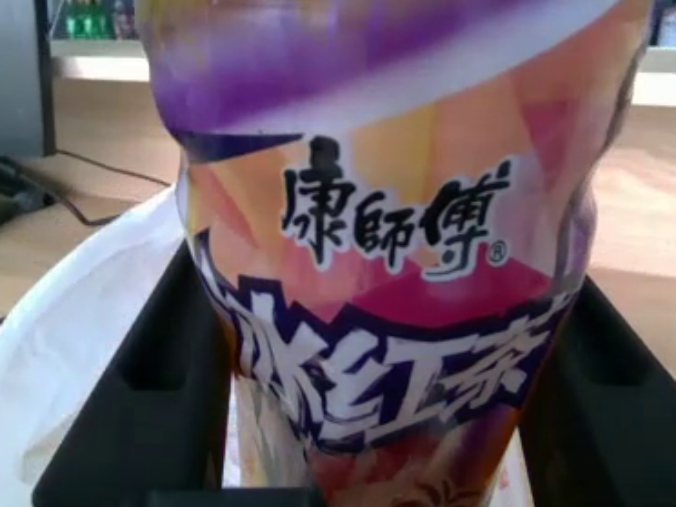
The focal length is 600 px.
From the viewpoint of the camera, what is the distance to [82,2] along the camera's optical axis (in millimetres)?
2006

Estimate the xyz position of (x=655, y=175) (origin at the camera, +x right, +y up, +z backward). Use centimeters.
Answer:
(21.9, 5.4, -41.7)

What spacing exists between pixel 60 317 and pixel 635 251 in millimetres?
387

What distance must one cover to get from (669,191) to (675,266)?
0.056 metres

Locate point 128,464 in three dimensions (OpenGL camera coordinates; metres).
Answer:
(-0.024, -0.025, -0.069)

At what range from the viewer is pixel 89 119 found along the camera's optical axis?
0.589 meters

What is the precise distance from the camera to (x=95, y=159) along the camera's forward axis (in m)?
0.607

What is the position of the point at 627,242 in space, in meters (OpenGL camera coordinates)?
(0.211, 0.008, -0.440)

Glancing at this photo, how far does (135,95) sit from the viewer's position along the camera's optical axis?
1.817 feet

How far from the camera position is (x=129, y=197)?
0.600 metres

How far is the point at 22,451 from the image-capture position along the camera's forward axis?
268mm

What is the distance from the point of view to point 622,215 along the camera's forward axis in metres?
0.435

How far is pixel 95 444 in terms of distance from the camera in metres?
0.072

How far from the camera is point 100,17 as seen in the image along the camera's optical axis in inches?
80.13
